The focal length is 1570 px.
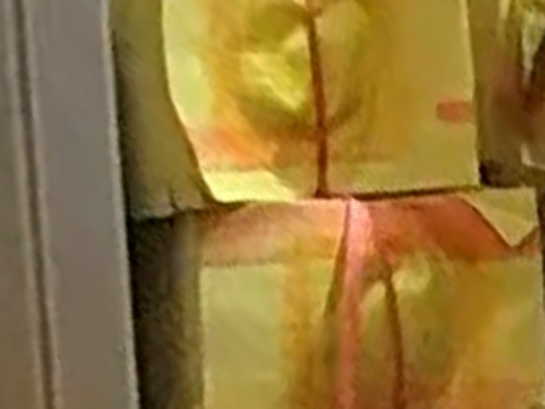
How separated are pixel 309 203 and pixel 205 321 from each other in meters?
0.10

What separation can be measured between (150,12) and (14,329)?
30.4cm

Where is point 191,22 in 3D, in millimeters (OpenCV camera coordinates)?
(-46, -105, 927)

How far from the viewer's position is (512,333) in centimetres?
94.3

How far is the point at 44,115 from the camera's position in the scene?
64.7cm

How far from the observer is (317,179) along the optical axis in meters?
0.97

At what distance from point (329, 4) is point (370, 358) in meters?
0.22

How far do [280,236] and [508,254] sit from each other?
141 mm

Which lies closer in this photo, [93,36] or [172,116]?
[93,36]

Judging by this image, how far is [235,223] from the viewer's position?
36.82 inches

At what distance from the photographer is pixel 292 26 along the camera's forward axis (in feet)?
3.21

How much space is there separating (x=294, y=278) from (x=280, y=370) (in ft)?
0.18

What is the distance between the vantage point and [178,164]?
89.9cm

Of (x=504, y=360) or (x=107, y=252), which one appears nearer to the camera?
(x=107, y=252)

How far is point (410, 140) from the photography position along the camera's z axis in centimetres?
96.1

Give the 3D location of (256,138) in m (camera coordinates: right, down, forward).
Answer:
(-0.009, -0.039, 0.951)

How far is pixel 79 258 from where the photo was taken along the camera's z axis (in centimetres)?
65.5

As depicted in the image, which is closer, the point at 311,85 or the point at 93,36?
the point at 93,36

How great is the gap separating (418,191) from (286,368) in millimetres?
136

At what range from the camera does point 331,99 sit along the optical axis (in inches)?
38.54

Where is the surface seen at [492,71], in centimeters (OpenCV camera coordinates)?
(14.1, -8.5, 100.4)
